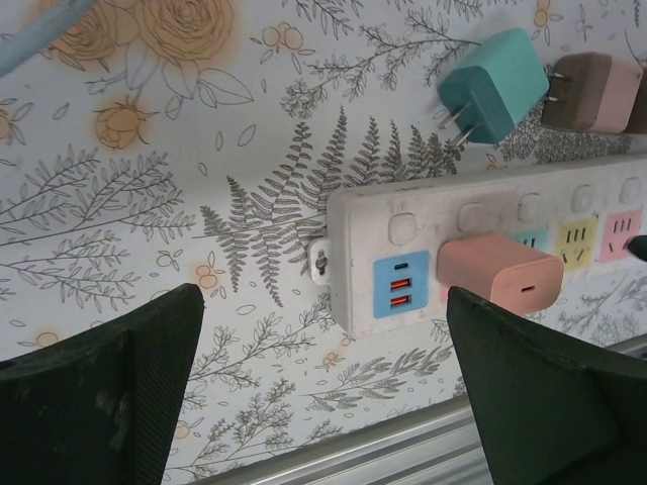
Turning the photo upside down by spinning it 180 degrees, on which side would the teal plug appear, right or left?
left
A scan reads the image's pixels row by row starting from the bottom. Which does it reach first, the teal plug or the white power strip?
the white power strip
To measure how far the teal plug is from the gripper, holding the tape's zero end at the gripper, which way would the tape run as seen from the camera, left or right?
right
